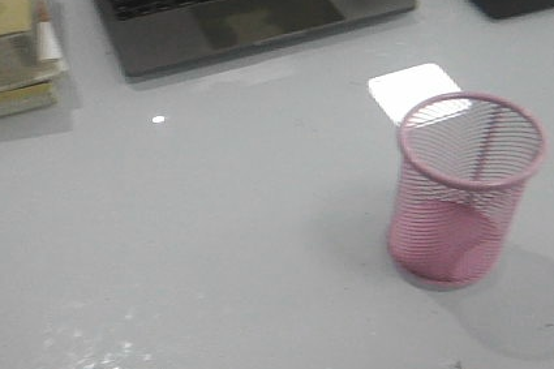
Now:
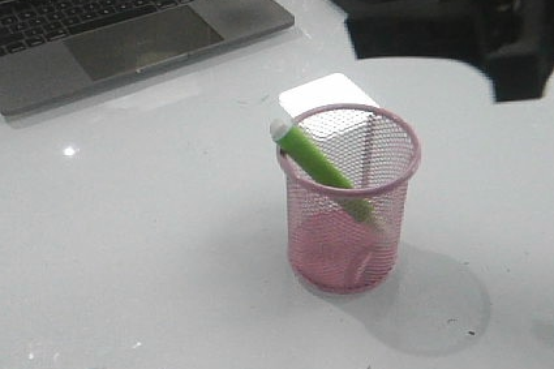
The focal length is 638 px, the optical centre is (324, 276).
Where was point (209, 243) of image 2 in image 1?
[310, 219]
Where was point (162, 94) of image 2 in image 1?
[277, 68]
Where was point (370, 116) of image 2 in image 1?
[497, 108]
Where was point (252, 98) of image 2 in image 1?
[364, 80]
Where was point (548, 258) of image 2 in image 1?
out of view
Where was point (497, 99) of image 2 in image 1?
moved
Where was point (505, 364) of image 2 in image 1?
out of view
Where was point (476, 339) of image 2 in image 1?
out of view
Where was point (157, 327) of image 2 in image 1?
[253, 296]
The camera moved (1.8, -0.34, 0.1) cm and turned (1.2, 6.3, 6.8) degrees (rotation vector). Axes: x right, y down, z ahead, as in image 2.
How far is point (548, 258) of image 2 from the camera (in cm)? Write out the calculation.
In image 1: out of view, so can't triangulate
Estimated depth ≈ 46.7 cm
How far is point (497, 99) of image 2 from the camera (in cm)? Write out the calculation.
In image 1: it moved, so can't triangulate
Estimated depth ≈ 25.8 cm
